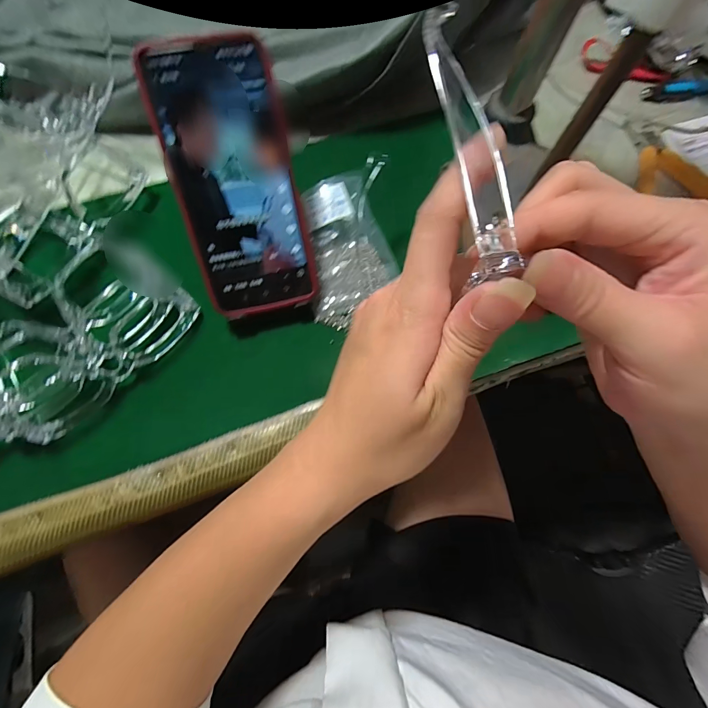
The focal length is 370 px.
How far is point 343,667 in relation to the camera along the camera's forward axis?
0.678 ft

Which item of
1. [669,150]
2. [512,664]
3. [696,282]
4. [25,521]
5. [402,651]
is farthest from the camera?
[669,150]

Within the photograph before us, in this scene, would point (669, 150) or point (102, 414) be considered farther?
point (669, 150)

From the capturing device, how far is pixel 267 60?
0.23 meters

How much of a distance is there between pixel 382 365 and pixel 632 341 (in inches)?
3.41

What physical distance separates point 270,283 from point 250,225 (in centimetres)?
4.4

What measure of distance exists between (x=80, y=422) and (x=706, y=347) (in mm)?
361

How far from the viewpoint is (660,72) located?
38.6cm

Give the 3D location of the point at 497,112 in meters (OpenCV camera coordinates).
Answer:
(0.126, -0.211, 0.320)

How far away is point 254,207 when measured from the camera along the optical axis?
258 millimetres

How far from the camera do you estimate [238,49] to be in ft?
0.74

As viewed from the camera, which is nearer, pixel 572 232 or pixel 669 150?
pixel 572 232

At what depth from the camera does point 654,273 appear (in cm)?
13.3

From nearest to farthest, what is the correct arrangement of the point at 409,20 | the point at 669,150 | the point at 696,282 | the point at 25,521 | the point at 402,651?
1. the point at 696,282
2. the point at 402,651
3. the point at 25,521
4. the point at 409,20
5. the point at 669,150

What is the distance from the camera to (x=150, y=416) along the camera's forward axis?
0.29 m

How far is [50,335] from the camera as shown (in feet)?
0.82

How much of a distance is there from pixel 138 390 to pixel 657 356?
31.4cm

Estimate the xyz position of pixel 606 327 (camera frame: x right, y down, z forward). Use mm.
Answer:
(89, -9, 129)

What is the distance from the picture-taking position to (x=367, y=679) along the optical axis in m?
0.20

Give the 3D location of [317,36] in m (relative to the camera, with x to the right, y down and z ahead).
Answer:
(-0.033, -0.285, 0.328)

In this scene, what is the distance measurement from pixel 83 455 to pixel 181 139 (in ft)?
0.78

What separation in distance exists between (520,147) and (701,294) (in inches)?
10.30
